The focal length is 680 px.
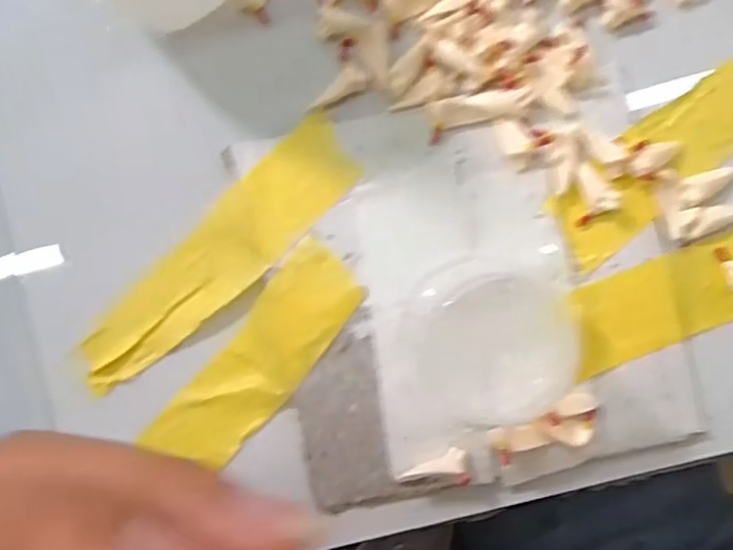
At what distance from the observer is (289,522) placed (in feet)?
0.335

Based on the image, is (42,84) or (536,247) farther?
(42,84)

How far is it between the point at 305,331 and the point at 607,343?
71mm

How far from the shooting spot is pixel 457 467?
152mm

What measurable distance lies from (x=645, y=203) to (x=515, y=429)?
6.1 cm

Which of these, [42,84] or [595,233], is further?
[42,84]

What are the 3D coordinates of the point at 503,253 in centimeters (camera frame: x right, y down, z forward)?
(3.1, -0.5, 15.7)

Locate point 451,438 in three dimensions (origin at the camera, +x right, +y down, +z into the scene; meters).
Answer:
(0.020, 0.038, 0.156)

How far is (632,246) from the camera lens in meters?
0.160

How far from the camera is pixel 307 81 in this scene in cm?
18.3

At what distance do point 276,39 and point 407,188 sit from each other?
0.055 metres

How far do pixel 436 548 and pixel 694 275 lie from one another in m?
0.095

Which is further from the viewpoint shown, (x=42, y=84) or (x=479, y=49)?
(x=42, y=84)

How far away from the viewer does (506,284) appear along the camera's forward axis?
0.510 ft

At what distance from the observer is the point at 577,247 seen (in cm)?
15.9

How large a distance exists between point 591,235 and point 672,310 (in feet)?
0.085

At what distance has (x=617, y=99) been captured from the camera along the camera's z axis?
0.534ft

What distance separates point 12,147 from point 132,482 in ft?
0.380

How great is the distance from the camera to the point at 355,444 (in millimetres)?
161

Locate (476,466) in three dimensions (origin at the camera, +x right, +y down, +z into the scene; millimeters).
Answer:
(26, 45, 158)

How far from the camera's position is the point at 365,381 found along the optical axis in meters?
0.161
